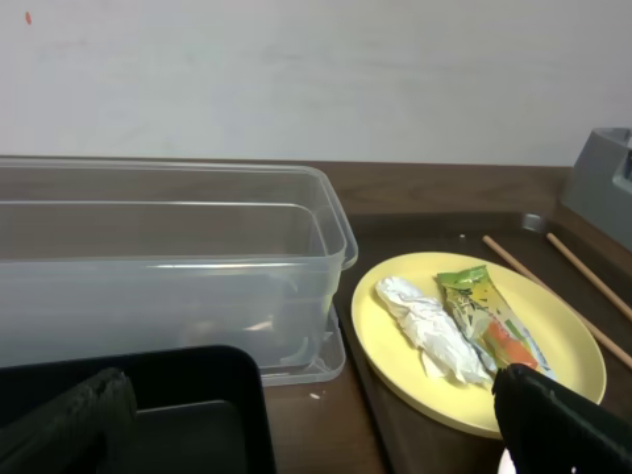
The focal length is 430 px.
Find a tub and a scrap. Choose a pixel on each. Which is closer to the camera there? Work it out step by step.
Tub: at (112, 275), depth ≈ 21.9 cm
Scrap: at (427, 328), depth ≈ 30.7 cm
Comparison: 21.9 < 30.7
Answer: tub
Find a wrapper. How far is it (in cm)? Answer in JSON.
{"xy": [486, 316], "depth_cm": 33.3}
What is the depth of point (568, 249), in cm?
45.7
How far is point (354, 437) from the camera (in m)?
0.26
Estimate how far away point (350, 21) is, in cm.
52.3
